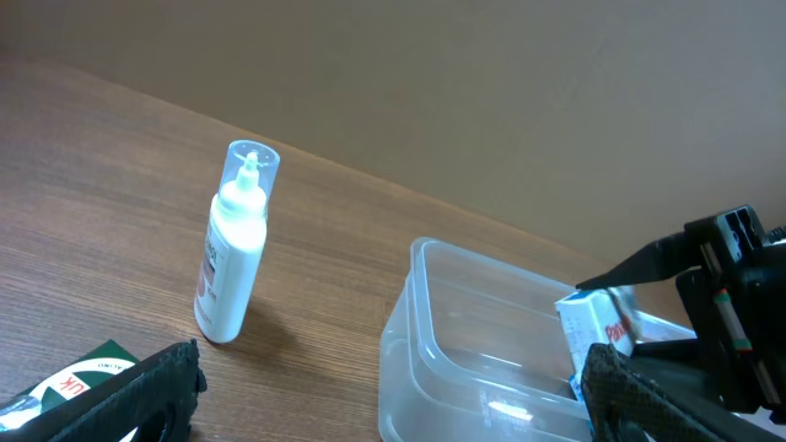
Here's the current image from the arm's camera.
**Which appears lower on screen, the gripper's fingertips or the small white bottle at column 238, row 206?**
In the picture, the gripper's fingertips appear lower than the small white bottle at column 238, row 206.

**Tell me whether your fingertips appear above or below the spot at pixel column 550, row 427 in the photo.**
In the photo, the fingertips are above the spot at pixel column 550, row 427.

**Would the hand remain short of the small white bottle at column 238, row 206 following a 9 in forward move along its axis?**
No

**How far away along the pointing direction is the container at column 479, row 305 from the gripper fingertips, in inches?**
Roughly 8.3 in ahead of the tips.

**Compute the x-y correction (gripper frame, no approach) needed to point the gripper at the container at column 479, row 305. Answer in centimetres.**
In the gripper's frame, pointing the fingers straight at the container at column 479, row 305 calls for a shift of 7.4 cm to the right and 14.6 cm down.

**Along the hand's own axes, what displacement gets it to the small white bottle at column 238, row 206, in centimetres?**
Shift 9.2 cm to the left, 2.4 cm down and 14.5 cm forward.

